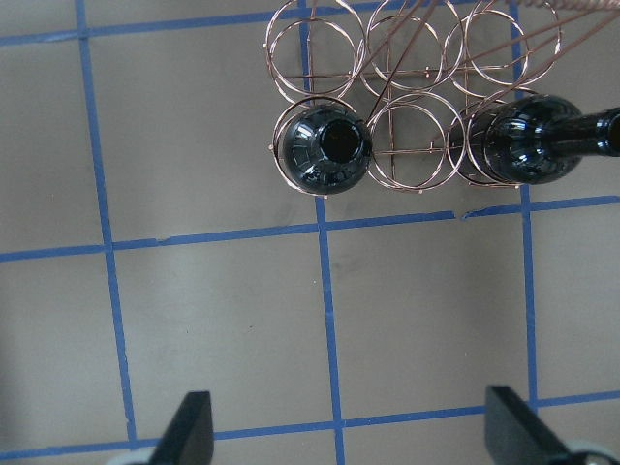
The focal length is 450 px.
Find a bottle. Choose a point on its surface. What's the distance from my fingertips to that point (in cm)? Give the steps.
Where the fingertips would meet: pixel (346, 397), depth: about 16.0 cm
Bottle: pixel (327, 142), depth: about 25.7 cm
Forward = object depth - fingertip depth = 25.7 - 16.0 = 9.7 cm
Right of the fingertips: about -0.4 cm
Down from the fingertips: about -11.0 cm
Distance = sqrt(forward^2 + right^2 + down^2) = sqrt(9.7^2 + (-0.4)^2 + (-11.0)^2) = 14.7 cm
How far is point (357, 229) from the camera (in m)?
0.52
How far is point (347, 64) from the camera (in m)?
0.50
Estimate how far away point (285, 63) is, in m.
0.50
